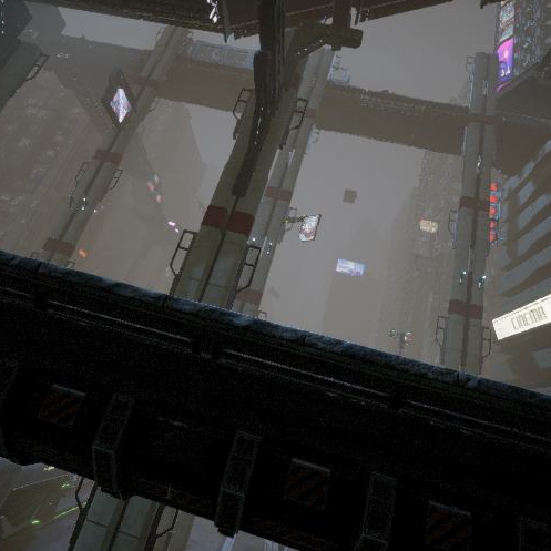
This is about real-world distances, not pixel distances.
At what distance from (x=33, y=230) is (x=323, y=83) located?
1816 inches

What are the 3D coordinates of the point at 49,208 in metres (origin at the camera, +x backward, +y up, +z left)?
(-54.33, 10.29, 34.91)

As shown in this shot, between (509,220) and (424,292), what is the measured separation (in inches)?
1278

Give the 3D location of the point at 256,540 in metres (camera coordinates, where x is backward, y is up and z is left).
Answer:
(-34.14, -25.51, 1.84)

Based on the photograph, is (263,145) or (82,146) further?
(82,146)

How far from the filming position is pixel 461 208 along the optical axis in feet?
93.1

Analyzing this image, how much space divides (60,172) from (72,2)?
41.3m

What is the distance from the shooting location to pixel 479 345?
2430 cm

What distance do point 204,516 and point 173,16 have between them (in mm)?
21296

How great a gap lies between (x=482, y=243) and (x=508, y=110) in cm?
1498

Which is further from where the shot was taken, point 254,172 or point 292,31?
point 292,31

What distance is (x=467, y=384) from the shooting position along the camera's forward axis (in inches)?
111

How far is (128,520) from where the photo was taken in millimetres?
11710

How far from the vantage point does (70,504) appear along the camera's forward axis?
99.9 feet

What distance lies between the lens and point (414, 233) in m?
79.7

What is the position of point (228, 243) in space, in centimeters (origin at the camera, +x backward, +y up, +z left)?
(-1542, 141, 204)

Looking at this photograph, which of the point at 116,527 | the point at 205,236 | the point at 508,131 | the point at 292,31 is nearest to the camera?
the point at 116,527

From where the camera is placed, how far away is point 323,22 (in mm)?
21001

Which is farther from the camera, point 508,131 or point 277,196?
point 508,131

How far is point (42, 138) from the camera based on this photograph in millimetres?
55289

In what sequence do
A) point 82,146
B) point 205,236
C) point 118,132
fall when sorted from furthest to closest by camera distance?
point 82,146 > point 118,132 > point 205,236

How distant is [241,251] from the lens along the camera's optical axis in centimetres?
1544

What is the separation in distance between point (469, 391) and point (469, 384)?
70cm
